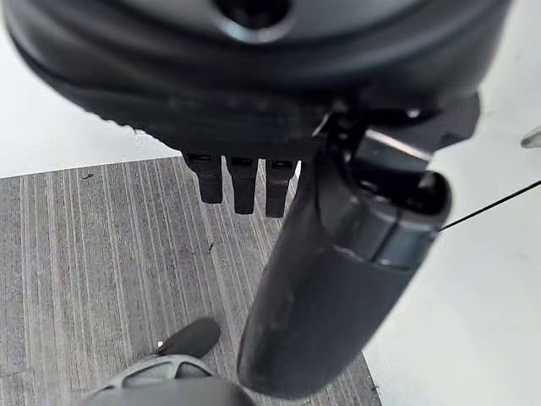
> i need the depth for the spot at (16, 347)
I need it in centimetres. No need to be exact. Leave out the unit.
47
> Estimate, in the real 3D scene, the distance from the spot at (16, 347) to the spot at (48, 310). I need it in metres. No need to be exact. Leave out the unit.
0.08
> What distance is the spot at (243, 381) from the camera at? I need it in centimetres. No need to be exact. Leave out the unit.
9
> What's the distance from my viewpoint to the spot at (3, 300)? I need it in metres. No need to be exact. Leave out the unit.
0.49
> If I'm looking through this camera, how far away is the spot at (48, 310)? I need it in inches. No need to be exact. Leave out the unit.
20
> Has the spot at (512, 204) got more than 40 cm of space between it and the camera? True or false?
false
